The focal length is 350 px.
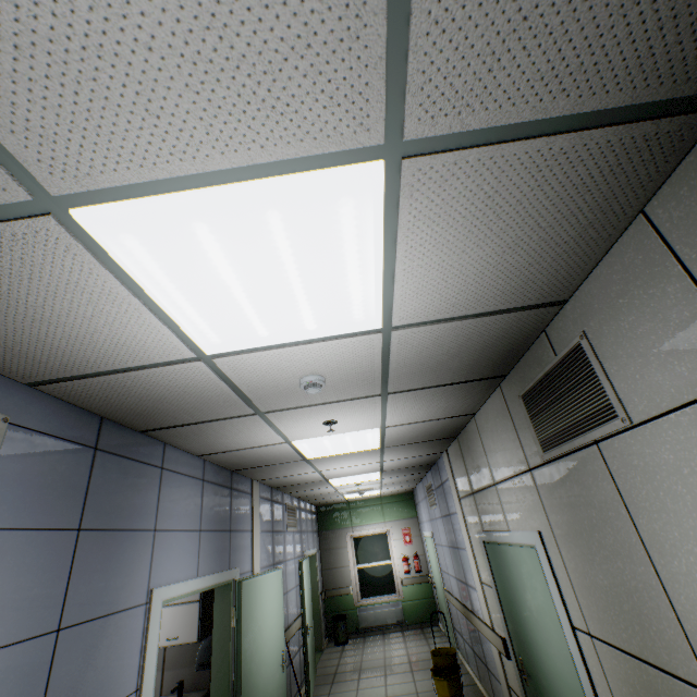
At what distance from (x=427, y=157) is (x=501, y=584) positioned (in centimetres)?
429

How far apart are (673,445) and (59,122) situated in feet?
7.40

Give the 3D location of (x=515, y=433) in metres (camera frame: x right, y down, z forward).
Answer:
(1.35, 0.69, 2.81)

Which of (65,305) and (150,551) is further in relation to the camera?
(150,551)

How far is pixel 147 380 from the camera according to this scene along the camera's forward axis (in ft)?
6.67

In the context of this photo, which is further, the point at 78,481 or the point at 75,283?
the point at 78,481

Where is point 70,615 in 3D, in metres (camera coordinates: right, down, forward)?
(-1.57, 1.51, 1.97)

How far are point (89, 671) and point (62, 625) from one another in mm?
390

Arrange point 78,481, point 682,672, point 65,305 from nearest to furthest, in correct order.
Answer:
point 65,305, point 682,672, point 78,481

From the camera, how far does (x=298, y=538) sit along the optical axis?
7.81m

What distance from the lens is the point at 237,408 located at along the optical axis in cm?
262

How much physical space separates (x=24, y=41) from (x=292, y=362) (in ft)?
5.15

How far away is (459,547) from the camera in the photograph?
548cm

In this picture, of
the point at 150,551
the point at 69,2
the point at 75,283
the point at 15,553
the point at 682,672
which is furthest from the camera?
the point at 150,551

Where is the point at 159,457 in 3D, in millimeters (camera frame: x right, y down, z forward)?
(-1652, 957, 3047)

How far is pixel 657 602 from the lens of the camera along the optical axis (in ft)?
5.24

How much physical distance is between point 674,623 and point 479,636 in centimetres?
463

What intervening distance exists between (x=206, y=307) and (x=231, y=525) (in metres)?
3.77

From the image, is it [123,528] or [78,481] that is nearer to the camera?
[78,481]

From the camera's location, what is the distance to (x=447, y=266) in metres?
1.48

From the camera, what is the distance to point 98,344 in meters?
1.65

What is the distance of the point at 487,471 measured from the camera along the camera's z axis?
3625 mm

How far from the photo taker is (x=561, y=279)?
1684 mm
